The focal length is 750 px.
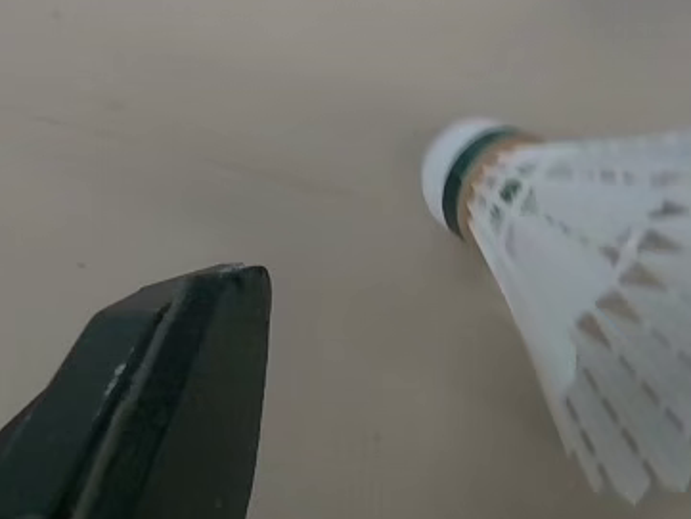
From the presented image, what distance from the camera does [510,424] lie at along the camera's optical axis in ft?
0.406

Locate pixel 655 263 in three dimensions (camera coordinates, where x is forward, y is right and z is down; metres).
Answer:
(0.118, 0.051, 0.001)

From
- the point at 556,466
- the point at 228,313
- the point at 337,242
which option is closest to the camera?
the point at 228,313

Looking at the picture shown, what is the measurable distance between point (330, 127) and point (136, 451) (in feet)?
0.433

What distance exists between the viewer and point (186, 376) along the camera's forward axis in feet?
0.232

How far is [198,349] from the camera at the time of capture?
74 millimetres

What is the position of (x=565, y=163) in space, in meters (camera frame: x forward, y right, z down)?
(0.127, 0.038, -0.017)

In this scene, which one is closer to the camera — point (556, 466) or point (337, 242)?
point (556, 466)

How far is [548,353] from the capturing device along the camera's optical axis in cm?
12.1

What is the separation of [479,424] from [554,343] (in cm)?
1.8

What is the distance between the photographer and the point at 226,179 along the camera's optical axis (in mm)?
179

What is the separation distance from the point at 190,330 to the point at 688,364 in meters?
0.082

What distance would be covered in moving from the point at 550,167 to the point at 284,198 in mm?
65

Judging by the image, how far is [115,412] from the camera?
0.065 metres

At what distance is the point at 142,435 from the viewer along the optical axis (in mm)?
64

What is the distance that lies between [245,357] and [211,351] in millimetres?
12

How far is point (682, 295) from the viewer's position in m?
0.117

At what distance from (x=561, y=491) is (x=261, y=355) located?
0.052 metres

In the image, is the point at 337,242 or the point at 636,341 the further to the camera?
the point at 337,242

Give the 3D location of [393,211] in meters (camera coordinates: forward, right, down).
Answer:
(0.161, 0.010, -0.010)

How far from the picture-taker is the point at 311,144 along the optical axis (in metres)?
0.182

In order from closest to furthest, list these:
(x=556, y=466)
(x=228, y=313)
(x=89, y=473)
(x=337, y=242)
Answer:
(x=89, y=473) < (x=228, y=313) < (x=556, y=466) < (x=337, y=242)
